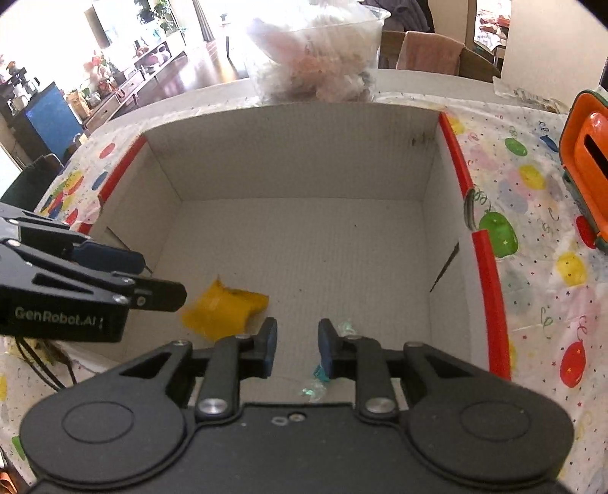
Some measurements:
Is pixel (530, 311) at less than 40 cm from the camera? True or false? true
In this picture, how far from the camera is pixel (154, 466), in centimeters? About 3.5 cm from the camera.
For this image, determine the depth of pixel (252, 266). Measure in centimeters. 25.5 cm.
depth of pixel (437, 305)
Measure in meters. Roughly 0.186 m from the viewpoint.
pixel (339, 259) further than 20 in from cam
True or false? false
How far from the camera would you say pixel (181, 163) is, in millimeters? Somewhere near 266 mm.
